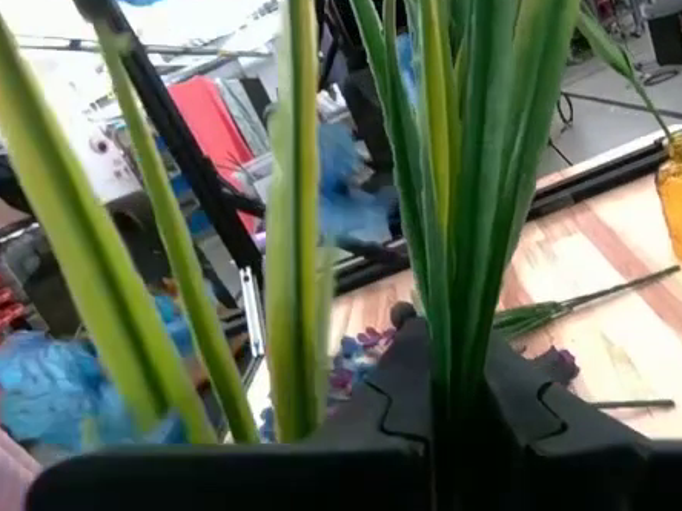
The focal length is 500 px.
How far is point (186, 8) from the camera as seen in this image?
4.38 meters

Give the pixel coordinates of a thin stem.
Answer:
(635, 83)

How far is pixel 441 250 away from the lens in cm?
8.2

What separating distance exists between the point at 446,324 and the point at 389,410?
0.02m

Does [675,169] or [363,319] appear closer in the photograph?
[675,169]

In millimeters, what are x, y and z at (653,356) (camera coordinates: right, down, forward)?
(269, 87, 397)

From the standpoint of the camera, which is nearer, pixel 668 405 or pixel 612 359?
pixel 668 405

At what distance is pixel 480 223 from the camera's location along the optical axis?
80 millimetres

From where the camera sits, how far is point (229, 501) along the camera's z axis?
0.04 metres

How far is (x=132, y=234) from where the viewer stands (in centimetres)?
167.3

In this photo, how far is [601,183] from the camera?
730 mm

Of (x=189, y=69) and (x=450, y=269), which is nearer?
(x=450, y=269)

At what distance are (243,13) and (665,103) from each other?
11.951 feet

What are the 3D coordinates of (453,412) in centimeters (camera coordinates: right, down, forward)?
(1.9, 2.6, 8.1)

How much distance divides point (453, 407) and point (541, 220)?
2.395 ft

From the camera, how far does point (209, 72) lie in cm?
450.7

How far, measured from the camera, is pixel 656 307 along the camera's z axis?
449mm

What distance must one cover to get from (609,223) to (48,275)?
1.50 metres
